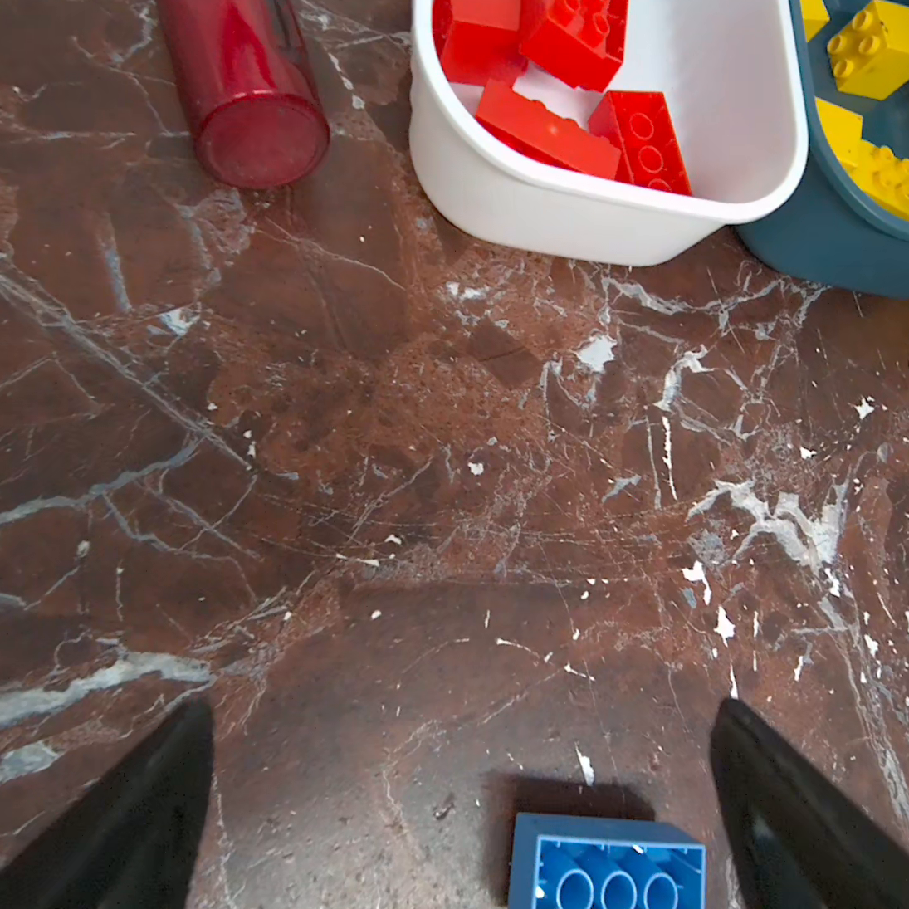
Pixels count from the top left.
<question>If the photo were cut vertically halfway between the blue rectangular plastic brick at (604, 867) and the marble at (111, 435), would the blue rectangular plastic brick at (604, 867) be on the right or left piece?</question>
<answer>right</answer>
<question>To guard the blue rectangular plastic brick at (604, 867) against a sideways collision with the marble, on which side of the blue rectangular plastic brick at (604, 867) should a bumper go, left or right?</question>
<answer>left</answer>
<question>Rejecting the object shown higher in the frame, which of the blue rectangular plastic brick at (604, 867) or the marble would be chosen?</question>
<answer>the blue rectangular plastic brick</answer>
